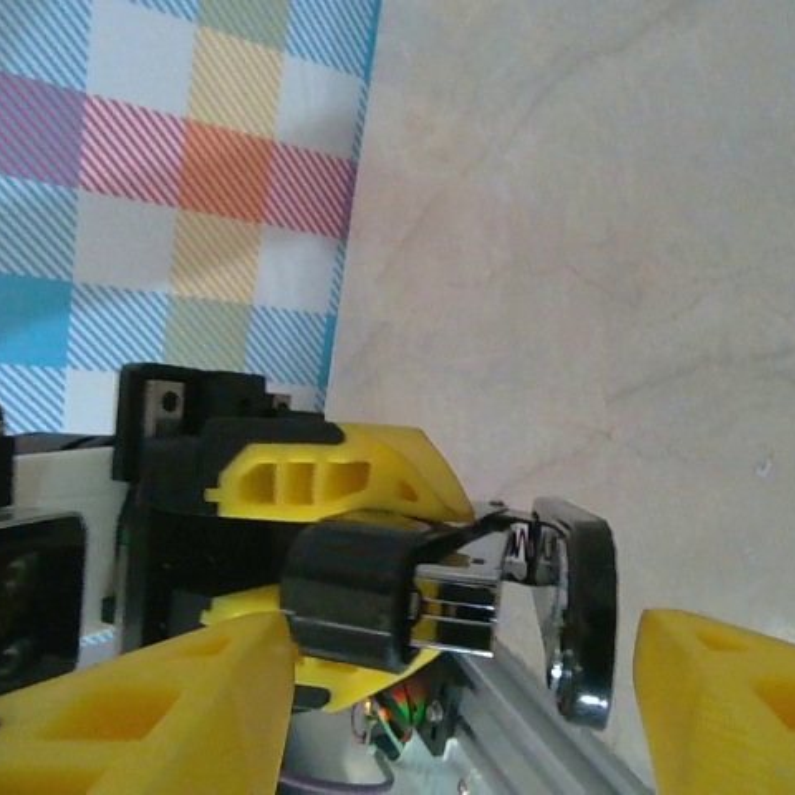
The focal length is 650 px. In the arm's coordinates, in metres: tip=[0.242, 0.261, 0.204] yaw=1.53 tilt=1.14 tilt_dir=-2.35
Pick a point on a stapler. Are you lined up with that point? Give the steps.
Stapler: pixel (424, 597)
Spot straight below the gripper: (592, 629)
Gap right in the image ≈ -0.028 m
Gap up in the image ≈ 0.004 m
Image right, in the arm's axes = (cos(yaw), sin(yaw)) = (cos(1.53), sin(1.53)) = (0.041, 0.999)
Image up, in the arm's axes = (-sin(yaw), cos(yaw)) = (-0.999, 0.041)
Move = gap right × image right + gap up × image up = -0.028 × (0.041, 0.999) + 0.004 × (-0.999, 0.041) = (-0.005, -0.028) m
New position = tip + move = (0.242, 0.261) + (-0.005, -0.028) = (0.237, 0.233) m
Distance to move = √((-0.005)² + (-0.028)²) = 0.028 m
Lined up (within 0.02 m)? 0.028 ≥ 0.02, so no
